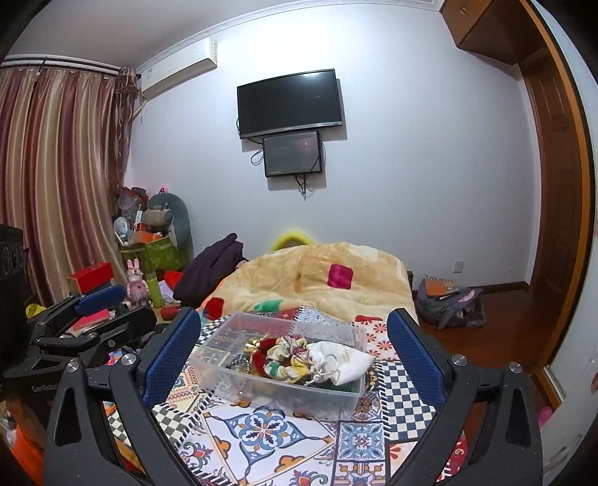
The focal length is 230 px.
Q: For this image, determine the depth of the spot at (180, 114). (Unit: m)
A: ~1.57 m
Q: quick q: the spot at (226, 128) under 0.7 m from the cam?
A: no
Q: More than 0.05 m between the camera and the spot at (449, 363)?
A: yes
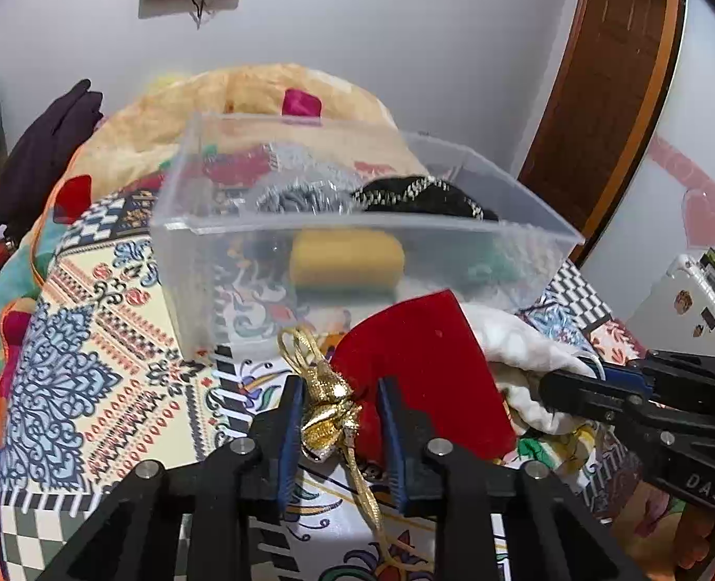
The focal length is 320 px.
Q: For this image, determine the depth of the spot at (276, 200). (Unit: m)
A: ~0.16 m
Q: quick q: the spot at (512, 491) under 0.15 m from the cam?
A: yes
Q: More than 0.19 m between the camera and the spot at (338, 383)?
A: no
